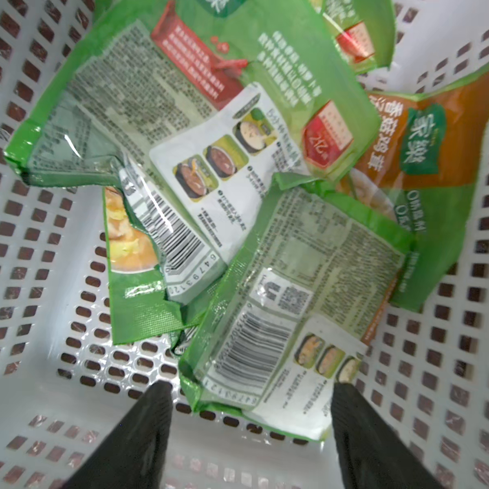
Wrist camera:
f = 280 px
how far to strafe and how far to raise or lower to aim at the bag seen at (413, 177)
No need to be exact.
0.10 m right; 0.05 m up.
Along the approach direction, how far is the white basket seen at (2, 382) past the fingertips? No need to be exact.
0.05 m.
How far do the fingertips need to slide left or right to match up with the white basket? No need to be exact.
0.15 m left.
How far does the hand need to go straight ahead to be even with the bag seen at (413, 177)? No need to be exact.
0.10 m.
